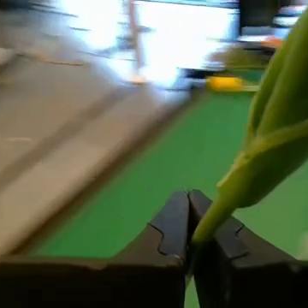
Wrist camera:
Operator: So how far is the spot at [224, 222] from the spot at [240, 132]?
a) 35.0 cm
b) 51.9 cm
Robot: b) 51.9 cm
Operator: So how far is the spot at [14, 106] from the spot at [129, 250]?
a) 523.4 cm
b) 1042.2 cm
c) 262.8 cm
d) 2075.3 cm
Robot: c) 262.8 cm
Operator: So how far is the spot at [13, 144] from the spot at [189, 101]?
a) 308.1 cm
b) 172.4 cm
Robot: b) 172.4 cm
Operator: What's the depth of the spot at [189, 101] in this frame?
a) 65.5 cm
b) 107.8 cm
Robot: a) 65.5 cm
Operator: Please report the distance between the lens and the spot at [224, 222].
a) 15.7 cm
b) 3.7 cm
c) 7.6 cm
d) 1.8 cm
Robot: c) 7.6 cm
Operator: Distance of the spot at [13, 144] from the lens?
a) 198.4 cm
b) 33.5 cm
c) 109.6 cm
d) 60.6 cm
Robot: a) 198.4 cm
